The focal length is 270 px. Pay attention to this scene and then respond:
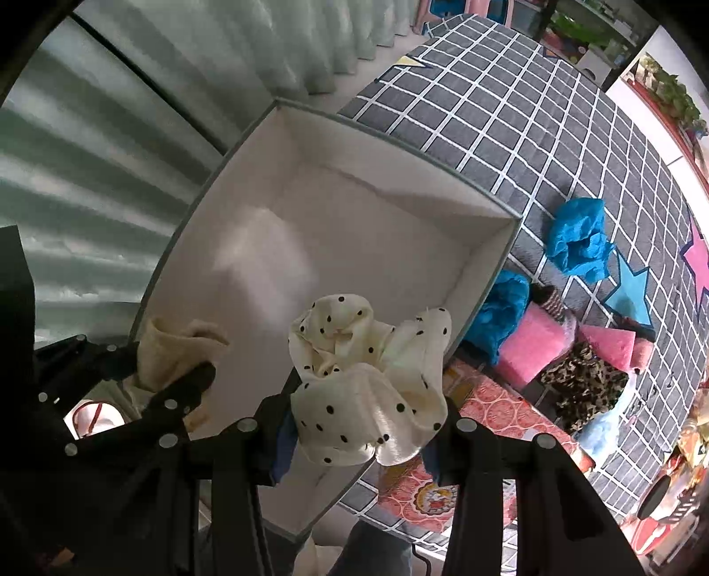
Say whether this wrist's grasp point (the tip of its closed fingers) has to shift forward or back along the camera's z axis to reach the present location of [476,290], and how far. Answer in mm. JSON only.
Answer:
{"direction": "forward", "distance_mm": 40}

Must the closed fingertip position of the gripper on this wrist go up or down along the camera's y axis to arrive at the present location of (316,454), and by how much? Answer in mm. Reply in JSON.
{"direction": "down", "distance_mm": 21}

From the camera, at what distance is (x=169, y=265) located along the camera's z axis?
175 millimetres

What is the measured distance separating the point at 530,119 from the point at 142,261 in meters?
0.989

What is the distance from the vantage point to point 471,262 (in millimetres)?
226

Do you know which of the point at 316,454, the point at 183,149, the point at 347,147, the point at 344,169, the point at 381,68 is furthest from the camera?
the point at 381,68

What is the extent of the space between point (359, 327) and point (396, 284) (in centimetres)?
14.6

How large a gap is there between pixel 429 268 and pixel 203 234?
202 millimetres

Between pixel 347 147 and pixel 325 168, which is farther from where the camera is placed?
pixel 325 168

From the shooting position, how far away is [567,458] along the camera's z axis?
0.054 m

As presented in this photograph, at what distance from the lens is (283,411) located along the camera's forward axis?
0.282ft

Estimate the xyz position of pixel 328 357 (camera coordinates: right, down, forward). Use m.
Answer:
(-0.012, 0.023, 0.111)

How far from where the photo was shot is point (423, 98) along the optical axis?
10.17 inches

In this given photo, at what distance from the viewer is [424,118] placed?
0.847ft

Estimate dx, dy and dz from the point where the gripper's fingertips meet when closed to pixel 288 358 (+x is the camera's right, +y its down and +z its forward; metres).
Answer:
(-0.067, 0.018, 0.127)

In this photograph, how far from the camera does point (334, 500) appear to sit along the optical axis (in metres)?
0.155

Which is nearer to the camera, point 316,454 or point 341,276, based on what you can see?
point 316,454

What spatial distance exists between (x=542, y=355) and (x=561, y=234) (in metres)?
0.130

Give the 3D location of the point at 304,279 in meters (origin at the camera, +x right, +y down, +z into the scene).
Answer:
(-0.050, -0.021, 0.257)

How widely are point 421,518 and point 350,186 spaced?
27.2 centimetres

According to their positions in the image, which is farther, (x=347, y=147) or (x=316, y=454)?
(x=347, y=147)

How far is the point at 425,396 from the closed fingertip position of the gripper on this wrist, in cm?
5.0

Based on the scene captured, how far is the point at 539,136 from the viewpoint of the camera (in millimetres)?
244

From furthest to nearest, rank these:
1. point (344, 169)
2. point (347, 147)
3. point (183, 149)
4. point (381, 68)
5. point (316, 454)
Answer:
point (381, 68) > point (183, 149) > point (344, 169) > point (347, 147) > point (316, 454)

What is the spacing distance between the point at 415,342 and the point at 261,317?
0.200 m

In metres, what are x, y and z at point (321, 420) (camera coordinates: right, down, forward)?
(-0.012, 0.039, 0.084)

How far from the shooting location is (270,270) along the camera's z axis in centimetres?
25.9
